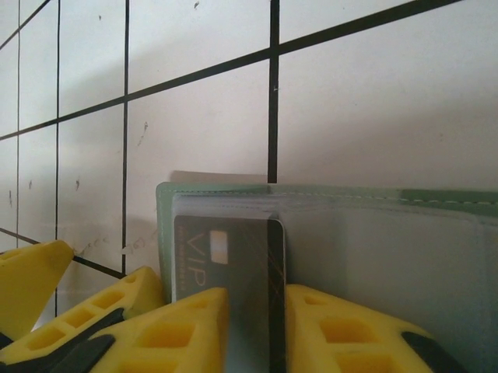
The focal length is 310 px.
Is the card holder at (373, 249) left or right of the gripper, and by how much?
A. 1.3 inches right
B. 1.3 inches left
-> A
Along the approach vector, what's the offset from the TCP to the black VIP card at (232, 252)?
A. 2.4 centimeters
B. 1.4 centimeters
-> A
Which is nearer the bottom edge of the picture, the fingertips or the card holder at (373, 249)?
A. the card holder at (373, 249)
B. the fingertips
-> B
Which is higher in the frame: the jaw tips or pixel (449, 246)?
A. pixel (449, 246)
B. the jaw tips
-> A
